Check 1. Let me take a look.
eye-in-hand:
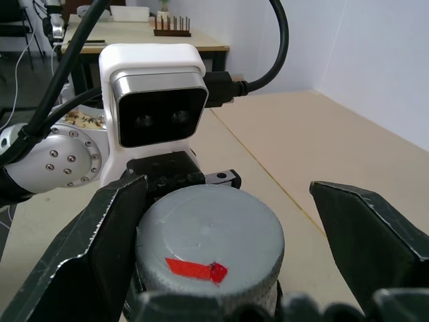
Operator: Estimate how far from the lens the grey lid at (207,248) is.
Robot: 8.0 cm
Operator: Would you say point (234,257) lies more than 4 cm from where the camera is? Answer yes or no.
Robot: yes
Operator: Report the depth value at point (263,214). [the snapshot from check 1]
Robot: 9.5 cm
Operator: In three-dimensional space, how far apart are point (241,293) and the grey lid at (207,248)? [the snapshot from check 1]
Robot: 1.6 cm
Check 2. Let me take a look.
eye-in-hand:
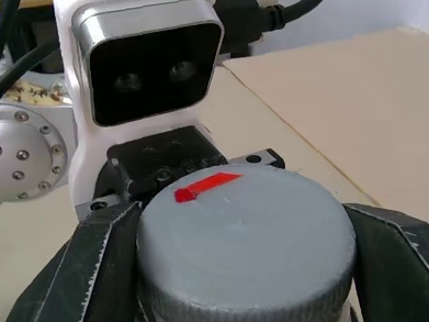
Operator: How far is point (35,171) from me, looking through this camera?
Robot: 20.6 cm
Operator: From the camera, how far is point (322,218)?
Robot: 9.4 cm
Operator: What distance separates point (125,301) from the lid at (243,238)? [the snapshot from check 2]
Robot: 2.6 cm
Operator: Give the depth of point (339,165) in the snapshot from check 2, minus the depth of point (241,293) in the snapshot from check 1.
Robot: 40.5 cm
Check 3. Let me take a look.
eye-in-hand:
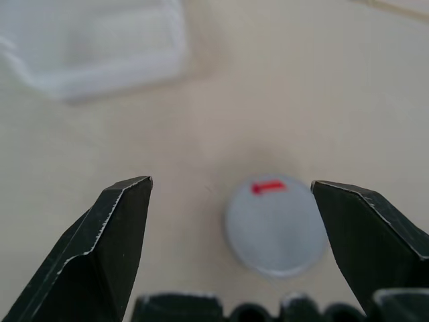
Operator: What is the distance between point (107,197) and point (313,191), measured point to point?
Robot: 7.3 cm
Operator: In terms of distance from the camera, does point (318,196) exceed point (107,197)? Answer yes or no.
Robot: yes
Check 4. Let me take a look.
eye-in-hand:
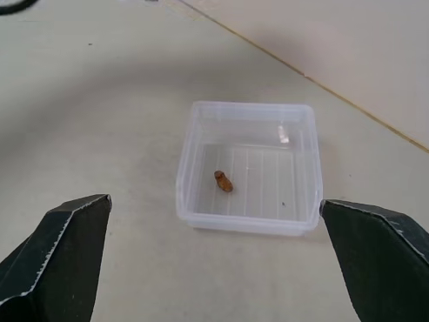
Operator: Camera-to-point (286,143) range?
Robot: 31.8 cm
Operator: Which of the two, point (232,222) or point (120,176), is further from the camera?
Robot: point (120,176)
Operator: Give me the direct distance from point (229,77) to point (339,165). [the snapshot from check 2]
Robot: 26.2 cm
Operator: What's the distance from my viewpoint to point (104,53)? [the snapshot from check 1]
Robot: 11.5 cm
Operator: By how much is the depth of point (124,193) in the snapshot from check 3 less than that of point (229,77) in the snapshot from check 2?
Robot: 59.5 cm
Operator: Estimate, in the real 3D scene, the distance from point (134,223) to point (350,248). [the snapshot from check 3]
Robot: 6.4 cm
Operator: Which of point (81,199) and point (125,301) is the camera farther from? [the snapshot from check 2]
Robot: point (81,199)
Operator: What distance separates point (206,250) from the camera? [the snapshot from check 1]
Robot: 8.0 cm
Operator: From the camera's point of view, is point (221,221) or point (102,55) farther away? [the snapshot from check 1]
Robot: point (102,55)
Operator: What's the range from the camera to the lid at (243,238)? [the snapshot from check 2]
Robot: 8.8 cm
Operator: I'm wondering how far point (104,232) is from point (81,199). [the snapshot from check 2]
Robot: 9.1 cm
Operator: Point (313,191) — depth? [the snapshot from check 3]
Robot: 10.1 cm
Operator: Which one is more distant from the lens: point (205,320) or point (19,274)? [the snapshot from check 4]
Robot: point (205,320)
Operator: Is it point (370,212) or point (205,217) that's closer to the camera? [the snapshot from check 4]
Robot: point (370,212)
